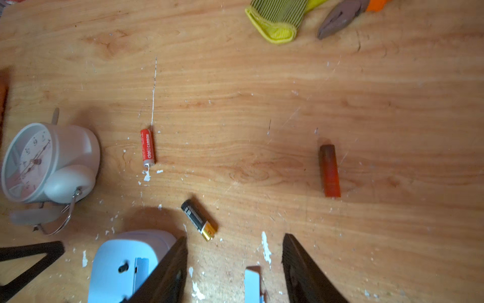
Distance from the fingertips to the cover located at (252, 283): 4.4 inches.
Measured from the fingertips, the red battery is 7.3 inches away.
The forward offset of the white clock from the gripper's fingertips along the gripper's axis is 4.5 inches.
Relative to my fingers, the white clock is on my left.
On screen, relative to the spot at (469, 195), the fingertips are lower.
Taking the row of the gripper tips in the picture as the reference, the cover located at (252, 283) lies below it.
